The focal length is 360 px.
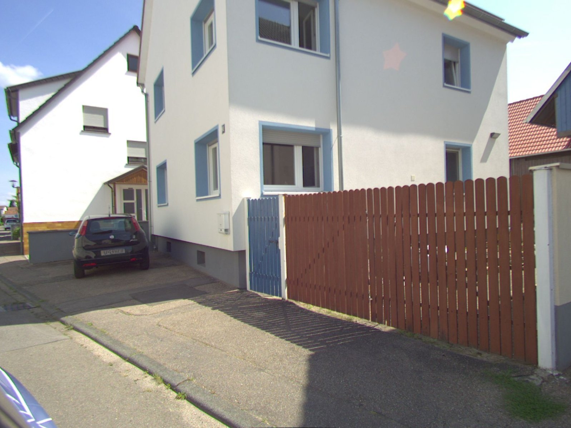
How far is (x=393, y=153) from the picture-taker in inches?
331

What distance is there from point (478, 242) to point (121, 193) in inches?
664

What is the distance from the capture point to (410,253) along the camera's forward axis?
154 inches

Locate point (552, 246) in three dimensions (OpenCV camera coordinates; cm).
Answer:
(220, 27, 286)

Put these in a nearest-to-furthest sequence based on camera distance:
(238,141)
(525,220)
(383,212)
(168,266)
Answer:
1. (525,220)
2. (383,212)
3. (238,141)
4. (168,266)

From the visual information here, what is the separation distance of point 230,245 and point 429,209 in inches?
153

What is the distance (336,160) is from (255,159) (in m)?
1.92

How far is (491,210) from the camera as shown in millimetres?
3223

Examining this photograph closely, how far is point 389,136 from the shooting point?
27.5 ft

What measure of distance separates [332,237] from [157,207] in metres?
9.10

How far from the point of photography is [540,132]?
18413 mm

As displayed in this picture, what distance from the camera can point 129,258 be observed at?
869 cm

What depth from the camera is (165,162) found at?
1104 centimetres

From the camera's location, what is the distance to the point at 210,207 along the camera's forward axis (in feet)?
24.6

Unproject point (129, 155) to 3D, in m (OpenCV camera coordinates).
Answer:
(-7.56, -2.75, 17.53)

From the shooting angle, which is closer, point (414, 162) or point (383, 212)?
point (383, 212)

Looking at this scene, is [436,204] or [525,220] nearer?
[525,220]

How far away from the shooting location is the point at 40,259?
1192 cm

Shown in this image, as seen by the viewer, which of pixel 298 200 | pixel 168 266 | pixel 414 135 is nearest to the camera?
pixel 298 200

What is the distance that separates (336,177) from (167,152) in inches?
229

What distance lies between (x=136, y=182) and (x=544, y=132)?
21.0 meters

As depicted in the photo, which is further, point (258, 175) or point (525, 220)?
point (258, 175)

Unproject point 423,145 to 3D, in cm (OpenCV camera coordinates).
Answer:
(353, -170, 896)
